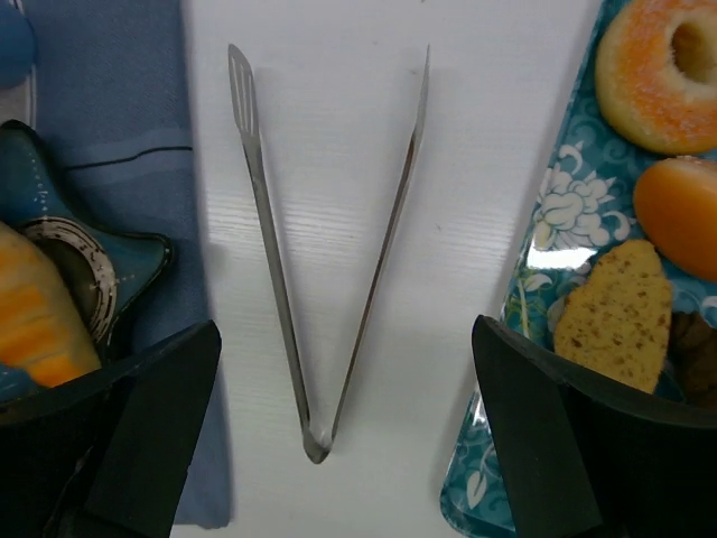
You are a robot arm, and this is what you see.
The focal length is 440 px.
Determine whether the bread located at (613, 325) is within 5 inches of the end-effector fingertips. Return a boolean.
false
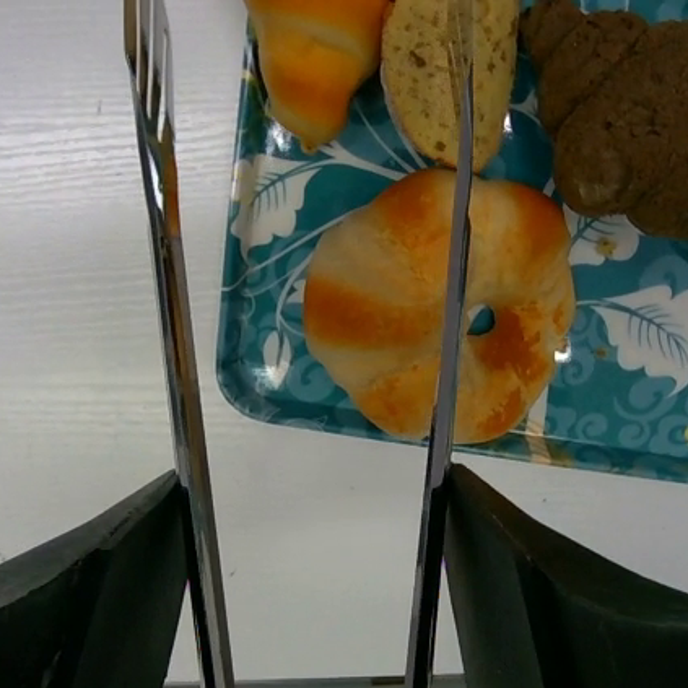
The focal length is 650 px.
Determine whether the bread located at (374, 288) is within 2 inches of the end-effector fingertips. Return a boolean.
false
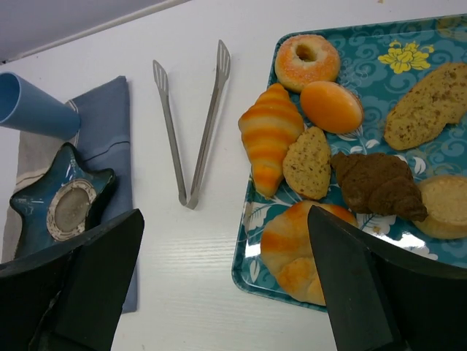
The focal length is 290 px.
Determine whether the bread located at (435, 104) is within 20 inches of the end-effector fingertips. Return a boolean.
true
